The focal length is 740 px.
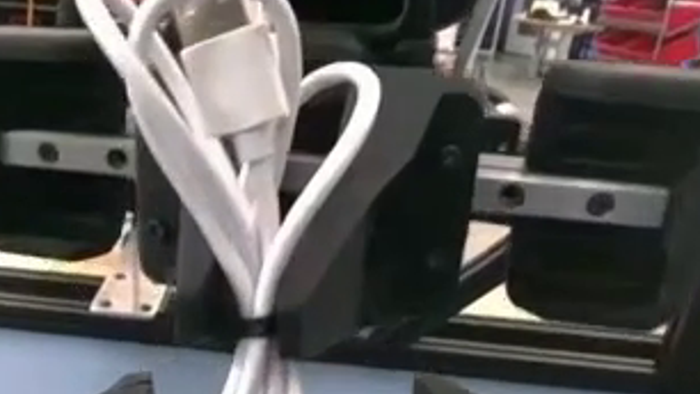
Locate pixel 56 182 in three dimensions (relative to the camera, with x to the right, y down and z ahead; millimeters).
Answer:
(-83, -5, 201)

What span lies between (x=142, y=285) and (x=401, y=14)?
42.2cm

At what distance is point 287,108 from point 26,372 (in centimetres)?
42.0

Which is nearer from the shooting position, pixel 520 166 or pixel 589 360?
pixel 520 166

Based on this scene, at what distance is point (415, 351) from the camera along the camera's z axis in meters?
0.552

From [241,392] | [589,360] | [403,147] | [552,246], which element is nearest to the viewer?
[241,392]

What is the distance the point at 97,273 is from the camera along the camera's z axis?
59.9cm

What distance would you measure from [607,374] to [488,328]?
0.089 metres

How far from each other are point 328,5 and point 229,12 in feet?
0.273

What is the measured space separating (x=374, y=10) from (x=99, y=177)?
8.6cm

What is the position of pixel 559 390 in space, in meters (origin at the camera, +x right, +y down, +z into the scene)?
(0.149, 0.141, 0.558)

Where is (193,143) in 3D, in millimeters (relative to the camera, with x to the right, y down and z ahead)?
(-25, -8, 115)

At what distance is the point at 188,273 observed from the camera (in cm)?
12.7

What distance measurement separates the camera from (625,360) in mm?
589

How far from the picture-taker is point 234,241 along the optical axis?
119mm

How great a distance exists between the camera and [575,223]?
0.201m

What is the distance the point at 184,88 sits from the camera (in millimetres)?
117

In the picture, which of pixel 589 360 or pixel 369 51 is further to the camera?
pixel 589 360

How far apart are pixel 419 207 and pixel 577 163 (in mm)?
43

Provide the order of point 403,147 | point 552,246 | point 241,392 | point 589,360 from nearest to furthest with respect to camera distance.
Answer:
point 241,392 → point 403,147 → point 552,246 → point 589,360

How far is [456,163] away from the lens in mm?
179

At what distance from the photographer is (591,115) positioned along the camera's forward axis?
0.189m

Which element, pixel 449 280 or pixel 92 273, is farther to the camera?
pixel 92 273
